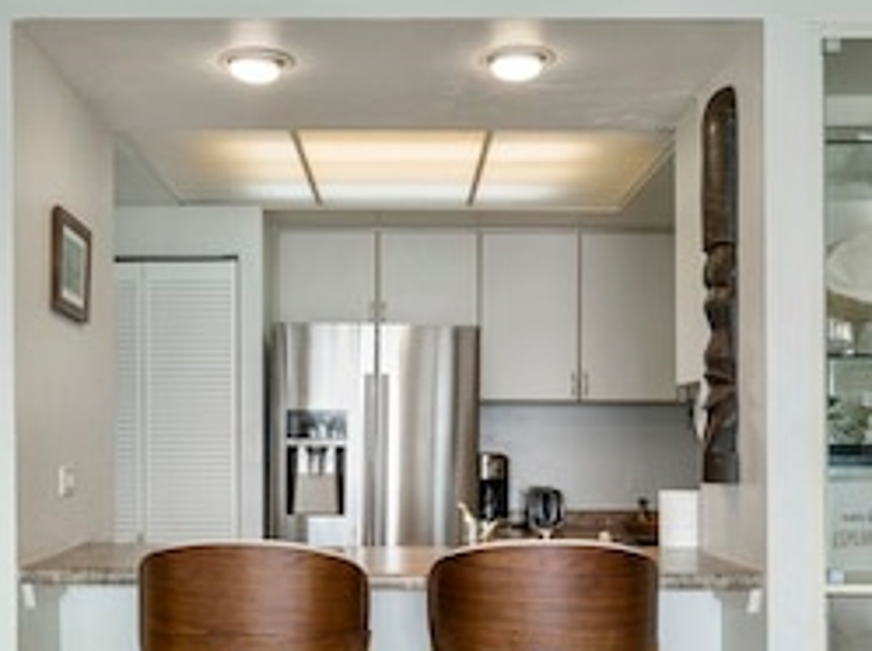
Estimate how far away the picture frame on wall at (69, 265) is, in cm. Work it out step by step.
Endpoints: (73, 213), (70, 323)
True size ≈ 26.1 cm
Size in pixels = √((73 - 70)² + (323 - 213)²) = 110 px
Focal length ≈ 1190 px
Distance from the camera = focal length × true size / size in pixels = 1190 × 26.1 / 110 = 282.4 cm
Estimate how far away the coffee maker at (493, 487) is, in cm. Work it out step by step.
Endpoints: (493, 451), (492, 523)
True size ≈ 31.9 cm
Size in pixels = √((493 - 492)² + (523 - 451)²) = 72 px
Distance from the camera = focal length × true size / size in pixels = 1190 × 31.9 / 72 = 527.2 cm
